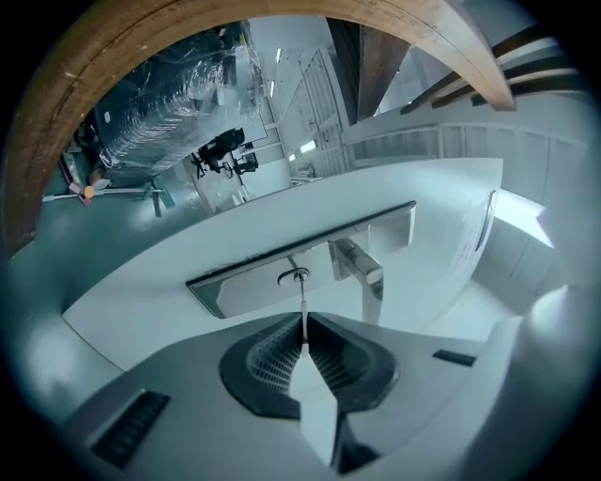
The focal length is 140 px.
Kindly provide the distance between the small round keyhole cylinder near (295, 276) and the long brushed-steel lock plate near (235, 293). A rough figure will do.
around 9 centimetres
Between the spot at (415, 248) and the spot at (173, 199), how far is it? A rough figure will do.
around 193 centimetres
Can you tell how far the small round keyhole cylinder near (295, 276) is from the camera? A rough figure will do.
around 18 centimetres
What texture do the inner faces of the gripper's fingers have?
Rows of raised ridges
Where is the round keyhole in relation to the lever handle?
The keyhole is next to the lever handle, on the same metal plate.
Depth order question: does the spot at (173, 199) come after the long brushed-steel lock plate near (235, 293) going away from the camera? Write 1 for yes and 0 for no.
1
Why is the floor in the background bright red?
It isn't red; it's a greenish teal.
